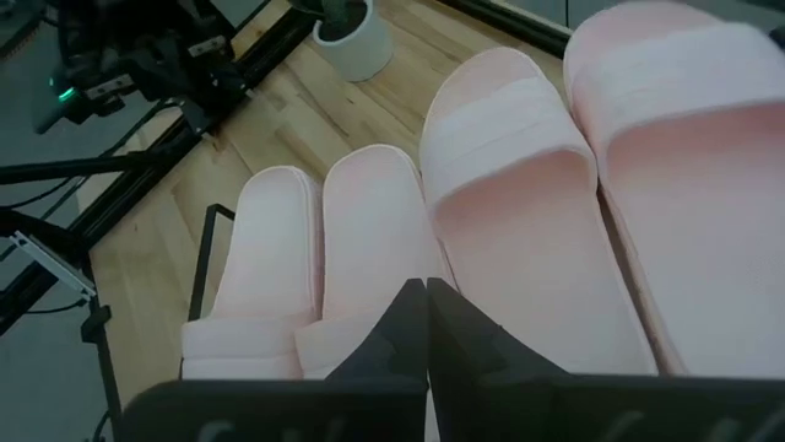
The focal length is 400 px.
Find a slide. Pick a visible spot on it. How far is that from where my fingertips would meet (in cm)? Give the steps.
Where the fingertips would meet: pixel (428, 292), depth ≈ 10.9 cm
Slide: pixel (505, 152), depth ≈ 21.0 cm
Forward = object depth - fingertip depth = 21.0 - 10.9 = 10.1 cm
Right of the fingertips ≈ 5.1 cm
Down from the fingertips ≈ -5.6 cm
Total distance = √(forward² + right² + down²) = √(10.1² + 5.1² + (-5.6)²) = 12.6 cm
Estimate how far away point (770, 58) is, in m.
0.182
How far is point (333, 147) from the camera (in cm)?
56.8
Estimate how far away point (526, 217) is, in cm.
22.1
